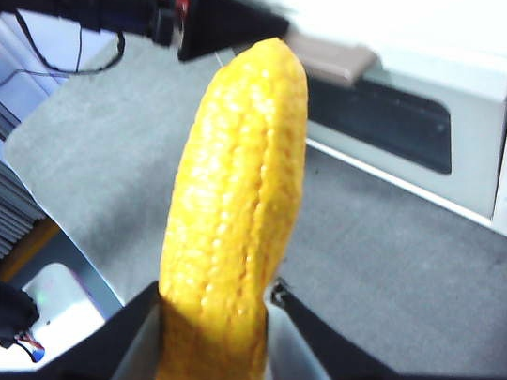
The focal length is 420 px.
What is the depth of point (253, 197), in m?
0.110
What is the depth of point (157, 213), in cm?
54.5
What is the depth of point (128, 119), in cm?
68.4
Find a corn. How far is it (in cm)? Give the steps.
Position in the image: (231, 221)
Opposite edges: (166, 229), (285, 252)
Size in pixels = √((285 - 166)² + (252 - 229)²) = 121 px
Real size ≈ 3.4 cm
Distance from the camera = focal length · real size / size in pixels = 420 · 3.4 / 121 = 11.8 cm
